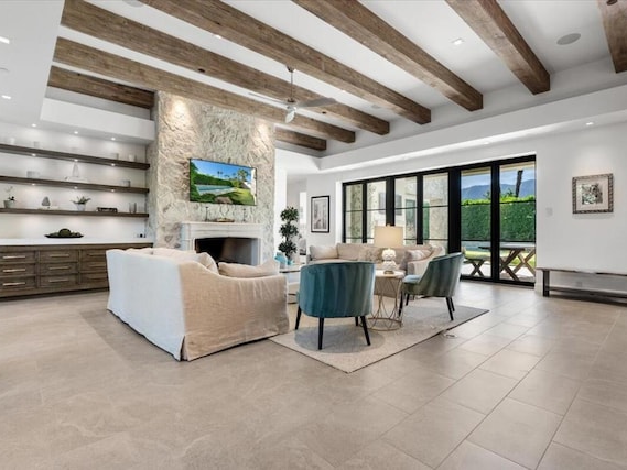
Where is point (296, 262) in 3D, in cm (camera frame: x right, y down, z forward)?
(-42, 71, 894)

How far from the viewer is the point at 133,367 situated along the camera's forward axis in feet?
9.30

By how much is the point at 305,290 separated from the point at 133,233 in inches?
199

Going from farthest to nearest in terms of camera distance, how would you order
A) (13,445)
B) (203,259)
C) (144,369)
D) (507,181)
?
(507,181) > (203,259) > (144,369) > (13,445)

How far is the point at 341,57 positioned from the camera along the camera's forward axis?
5114 millimetres

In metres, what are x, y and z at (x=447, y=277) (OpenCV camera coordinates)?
(1.64, 0.52, 4.15)

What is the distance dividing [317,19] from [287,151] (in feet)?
17.1

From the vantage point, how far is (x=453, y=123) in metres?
6.97

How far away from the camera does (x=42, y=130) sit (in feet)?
20.1

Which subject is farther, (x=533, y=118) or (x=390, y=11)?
(x=533, y=118)

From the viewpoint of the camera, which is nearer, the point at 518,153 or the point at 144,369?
the point at 144,369

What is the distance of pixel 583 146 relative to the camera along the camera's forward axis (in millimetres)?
5684

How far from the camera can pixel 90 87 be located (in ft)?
20.0

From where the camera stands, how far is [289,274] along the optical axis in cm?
588

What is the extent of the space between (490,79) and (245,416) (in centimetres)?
640

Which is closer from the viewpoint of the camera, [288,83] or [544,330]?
[544,330]

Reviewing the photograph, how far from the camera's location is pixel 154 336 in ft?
11.0

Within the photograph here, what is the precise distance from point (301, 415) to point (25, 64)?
4.42m

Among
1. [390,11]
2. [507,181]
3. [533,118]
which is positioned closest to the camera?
[390,11]

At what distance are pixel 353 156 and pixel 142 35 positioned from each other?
556 centimetres

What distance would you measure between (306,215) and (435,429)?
9.60 m

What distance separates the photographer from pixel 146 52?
450cm

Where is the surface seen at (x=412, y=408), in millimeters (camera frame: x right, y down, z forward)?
(614, 1075, 2109)
